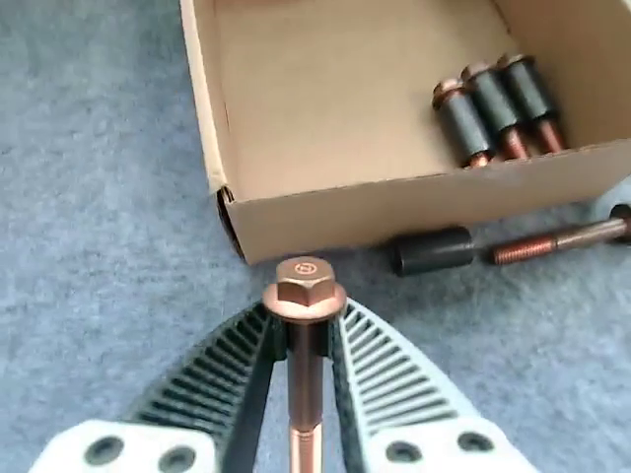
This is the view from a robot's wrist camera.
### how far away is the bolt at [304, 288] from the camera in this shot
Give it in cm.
approximately 10.3cm

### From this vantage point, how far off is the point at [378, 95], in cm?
approximately 25.0cm

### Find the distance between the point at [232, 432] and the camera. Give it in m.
approximately 0.078m

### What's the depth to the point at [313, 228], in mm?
approximately 183mm

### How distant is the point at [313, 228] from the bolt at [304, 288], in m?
approximately 0.081m

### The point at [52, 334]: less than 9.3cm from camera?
no

